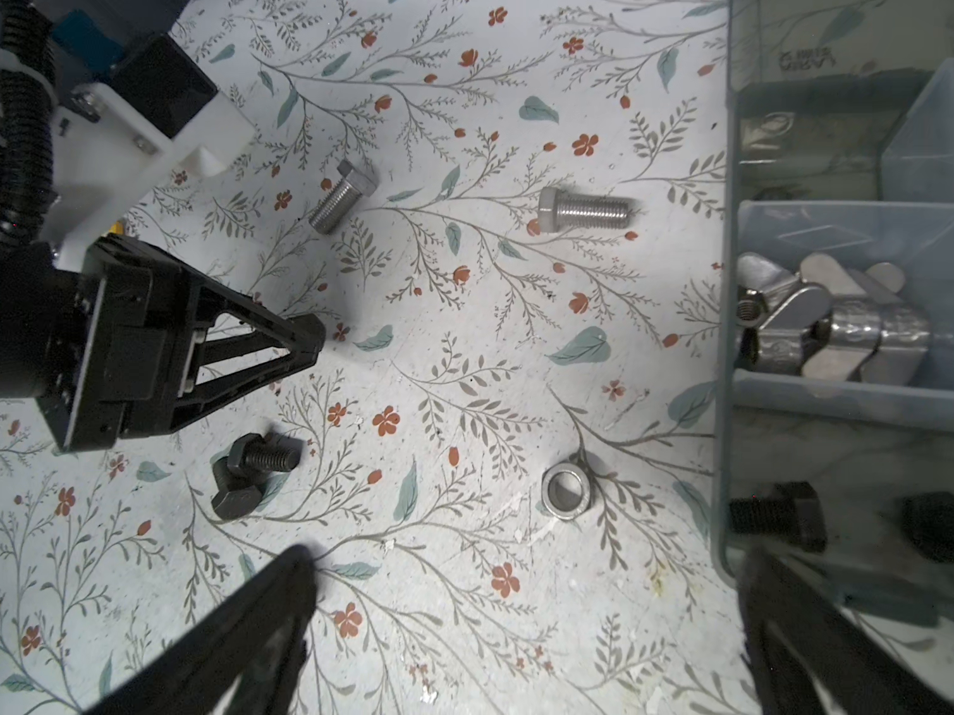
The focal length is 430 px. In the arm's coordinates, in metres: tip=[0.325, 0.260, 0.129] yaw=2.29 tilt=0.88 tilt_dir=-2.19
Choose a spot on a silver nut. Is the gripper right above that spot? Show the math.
Silver nut: at (566, 492)
Where the gripper would land: (589, 534)
Offset right in the image ≈ -0.010 m
Offset up in the image ≈ 0.018 m
Image right, in the arm's axes = (cos(yaw), sin(yaw)) = (cos(2.29), sin(2.29)) = (-0.659, 0.752)
Image up, in the arm's axes = (-sin(yaw), cos(yaw)) = (-0.752, -0.659)
Move = offset right × image right + offset up × image up = -0.010 × (-0.659, 0.752) + 0.018 × (-0.752, -0.659) = (-0.007, -0.019) m
Target = tip + move = (0.325, 0.260) + (-0.007, -0.019) = (0.318, 0.241) m
Distance to move = √((-0.007)² + (-0.019)²) = 0.02025 m
Lined up (within 0.02 m)? 0.02025 ≥ 0.02, so no
